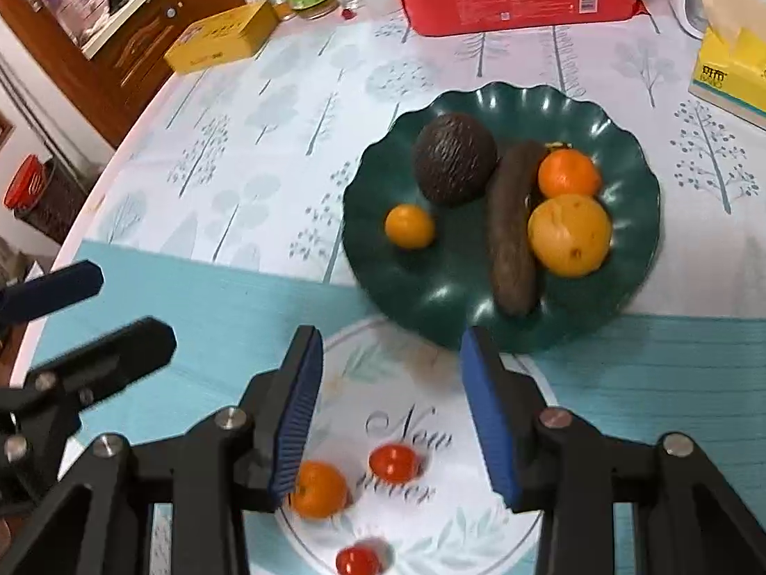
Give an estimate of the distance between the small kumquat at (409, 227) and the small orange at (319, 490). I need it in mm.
I get 186 mm.

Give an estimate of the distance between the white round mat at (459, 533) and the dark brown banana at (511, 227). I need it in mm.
I get 198 mm.

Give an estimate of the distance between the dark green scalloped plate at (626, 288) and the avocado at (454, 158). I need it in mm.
I get 145 mm.

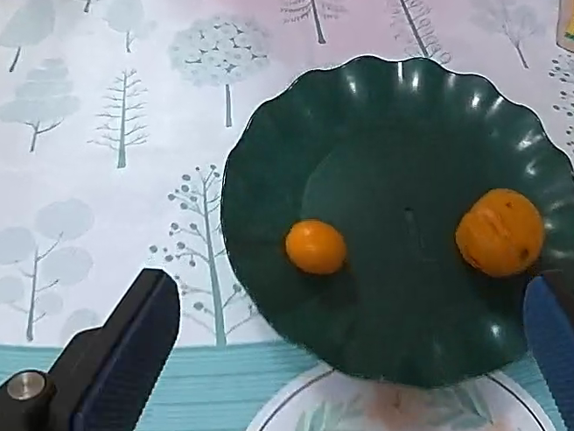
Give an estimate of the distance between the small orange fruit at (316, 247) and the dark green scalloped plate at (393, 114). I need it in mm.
I get 131 mm.

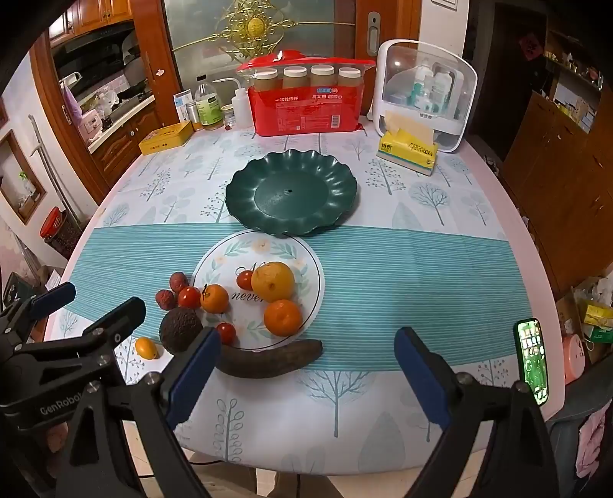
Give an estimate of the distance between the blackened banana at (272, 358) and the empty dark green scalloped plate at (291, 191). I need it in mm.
I get 295 mm.

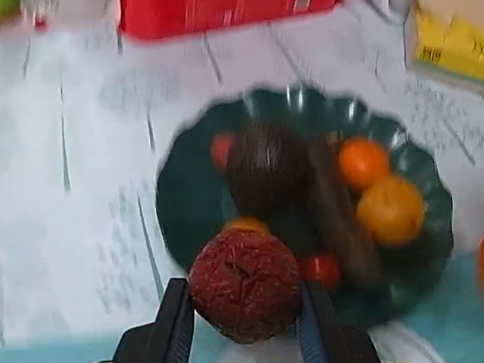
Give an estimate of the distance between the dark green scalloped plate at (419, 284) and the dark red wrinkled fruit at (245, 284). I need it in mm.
I get 232 mm.

